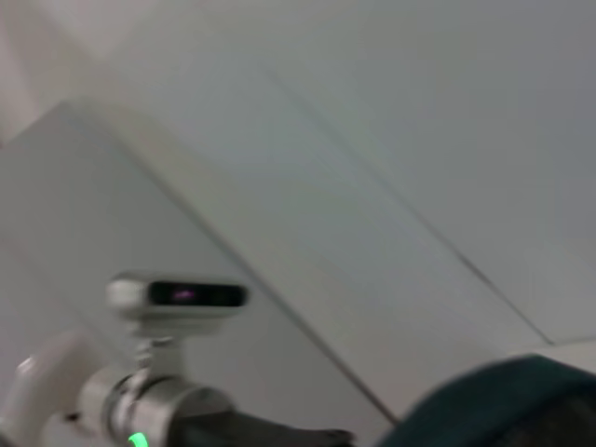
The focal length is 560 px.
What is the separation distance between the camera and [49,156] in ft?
4.328

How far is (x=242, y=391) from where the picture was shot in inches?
52.59

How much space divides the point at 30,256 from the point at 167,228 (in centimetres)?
30.7

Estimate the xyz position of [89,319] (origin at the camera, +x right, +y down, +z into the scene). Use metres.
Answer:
(-0.487, 0.215, 1.290)

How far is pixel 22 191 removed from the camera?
4.276ft

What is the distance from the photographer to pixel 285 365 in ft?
4.464

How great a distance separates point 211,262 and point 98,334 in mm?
300

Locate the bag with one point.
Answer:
(507, 405)

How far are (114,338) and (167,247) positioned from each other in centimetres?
23.7

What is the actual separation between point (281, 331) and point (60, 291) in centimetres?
51.7

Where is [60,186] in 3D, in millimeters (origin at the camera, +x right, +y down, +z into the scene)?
(-565, -89, 1315)

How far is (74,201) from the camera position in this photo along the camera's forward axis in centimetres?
131.6

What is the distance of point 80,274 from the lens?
51.27 inches

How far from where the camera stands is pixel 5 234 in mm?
1288

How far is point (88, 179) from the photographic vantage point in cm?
132.5
